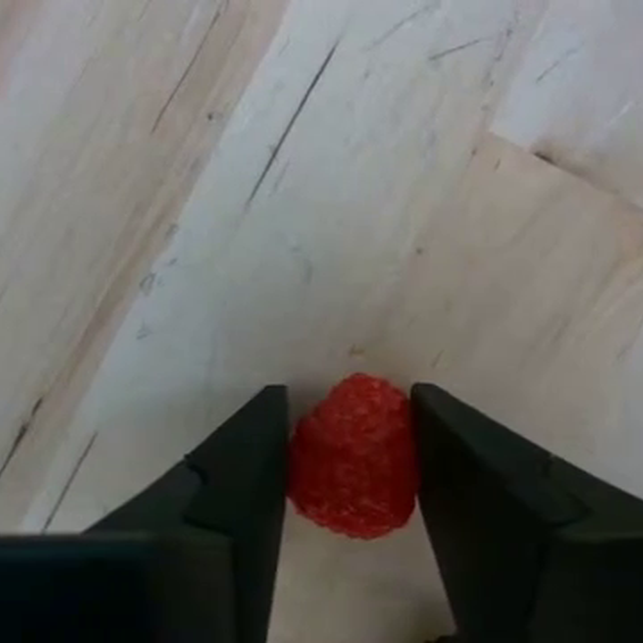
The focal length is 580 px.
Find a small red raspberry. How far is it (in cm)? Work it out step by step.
Position in the image: (354, 454)
Edge pixels: (353, 374), (353, 538)
Size in pixels = 538 - 374 = 164 px
Actual size: about 2.7 cm
Depth = focal length * actual size / size in pixels = 580 * 2.7 / 164 = 9.5 cm
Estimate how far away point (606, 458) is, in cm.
10.6
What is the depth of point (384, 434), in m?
0.10
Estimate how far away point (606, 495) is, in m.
0.07
